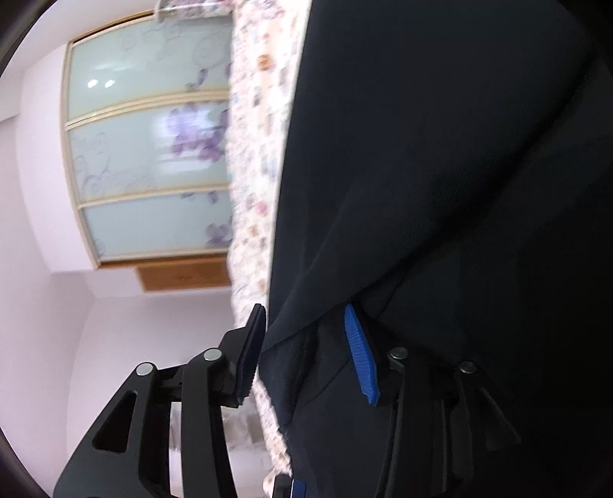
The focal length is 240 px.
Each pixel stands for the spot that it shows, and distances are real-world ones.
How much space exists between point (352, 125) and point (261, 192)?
0.728ft

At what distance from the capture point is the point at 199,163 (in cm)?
182.0

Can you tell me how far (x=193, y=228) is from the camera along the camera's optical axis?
2.181 meters

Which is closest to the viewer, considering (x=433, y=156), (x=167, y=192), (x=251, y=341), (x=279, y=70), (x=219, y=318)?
(x=433, y=156)

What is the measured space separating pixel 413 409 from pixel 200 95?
6.910 feet

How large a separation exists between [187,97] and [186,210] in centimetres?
105.8

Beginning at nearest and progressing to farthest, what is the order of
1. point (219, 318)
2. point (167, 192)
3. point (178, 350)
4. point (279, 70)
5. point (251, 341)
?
point (251, 341), point (279, 70), point (167, 192), point (178, 350), point (219, 318)

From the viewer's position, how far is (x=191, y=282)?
321.6cm

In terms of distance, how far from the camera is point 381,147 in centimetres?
8.1

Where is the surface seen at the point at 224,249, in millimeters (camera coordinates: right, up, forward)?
(-886, 0, 2461)

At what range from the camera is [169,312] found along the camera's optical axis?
297.1cm

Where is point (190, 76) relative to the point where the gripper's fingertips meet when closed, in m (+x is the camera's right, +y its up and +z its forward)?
(-0.923, 1.415, 1.204)

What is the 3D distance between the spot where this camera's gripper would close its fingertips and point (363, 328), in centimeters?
4.3

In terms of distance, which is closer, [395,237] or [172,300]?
[395,237]

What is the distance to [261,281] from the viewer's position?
428mm

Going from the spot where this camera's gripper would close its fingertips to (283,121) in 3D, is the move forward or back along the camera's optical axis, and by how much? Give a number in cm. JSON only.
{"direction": "forward", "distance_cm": 6.8}

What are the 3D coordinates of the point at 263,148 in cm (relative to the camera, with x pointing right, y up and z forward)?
(-5.2, 12.3, 26.4)

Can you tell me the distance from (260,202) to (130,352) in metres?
3.311

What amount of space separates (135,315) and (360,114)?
3866 mm

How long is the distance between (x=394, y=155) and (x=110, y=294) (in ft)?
14.229

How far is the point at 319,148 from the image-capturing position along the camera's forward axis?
108mm

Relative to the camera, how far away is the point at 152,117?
4.660 feet

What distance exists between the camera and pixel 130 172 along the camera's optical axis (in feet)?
5.302

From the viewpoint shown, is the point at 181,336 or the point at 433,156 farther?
the point at 181,336

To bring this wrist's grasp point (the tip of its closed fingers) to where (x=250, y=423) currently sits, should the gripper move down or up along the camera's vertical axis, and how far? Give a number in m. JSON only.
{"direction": "down", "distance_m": 1.624}

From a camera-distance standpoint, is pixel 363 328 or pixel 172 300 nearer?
pixel 363 328

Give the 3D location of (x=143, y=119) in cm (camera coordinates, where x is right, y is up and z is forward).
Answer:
(-135.6, 108.6, 139.7)
